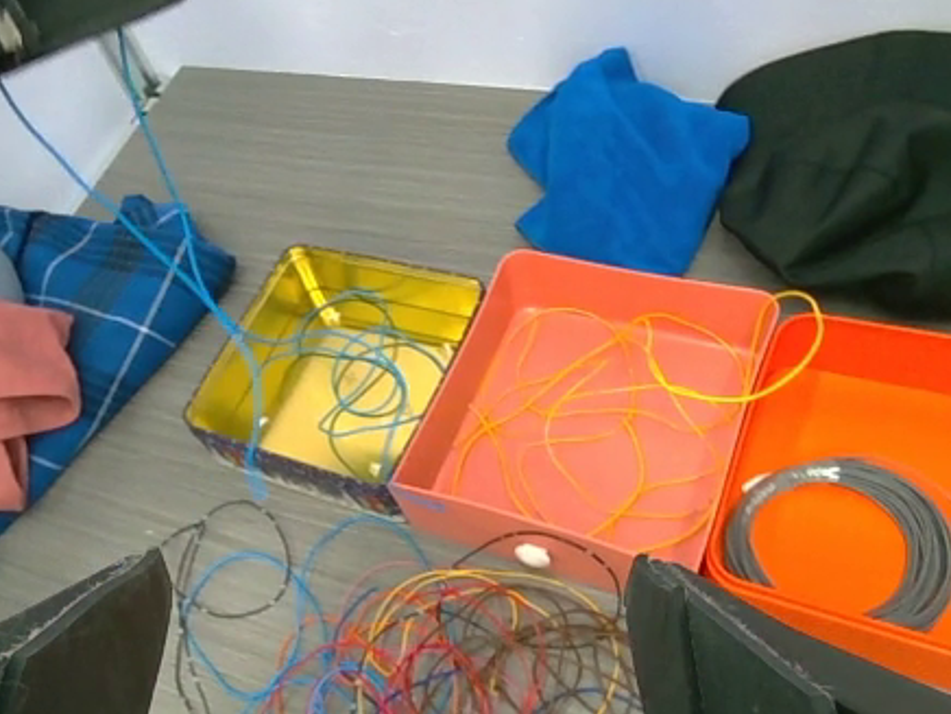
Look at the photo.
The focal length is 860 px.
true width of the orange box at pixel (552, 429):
0.19 m.
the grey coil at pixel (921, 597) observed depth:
0.46 m.
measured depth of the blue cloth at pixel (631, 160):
0.62 m.
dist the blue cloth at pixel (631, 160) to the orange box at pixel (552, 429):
0.21 m.
